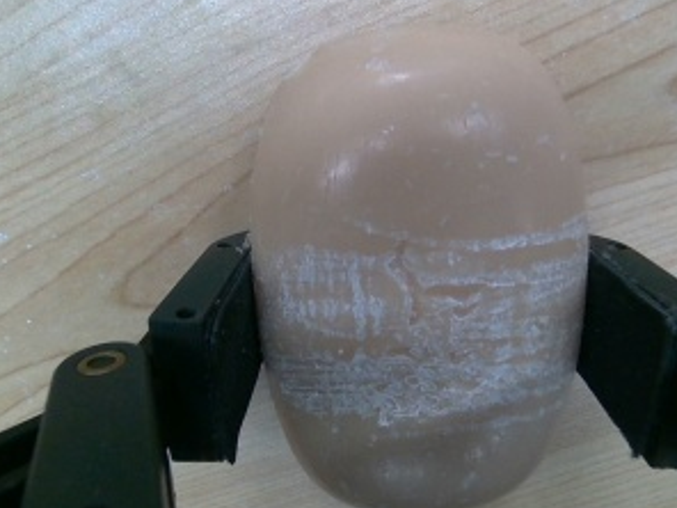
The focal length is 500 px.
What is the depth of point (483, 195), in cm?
6.7
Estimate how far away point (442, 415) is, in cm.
7.4
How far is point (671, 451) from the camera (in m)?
0.068
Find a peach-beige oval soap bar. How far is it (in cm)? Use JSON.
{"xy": [419, 234], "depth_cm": 6.6}
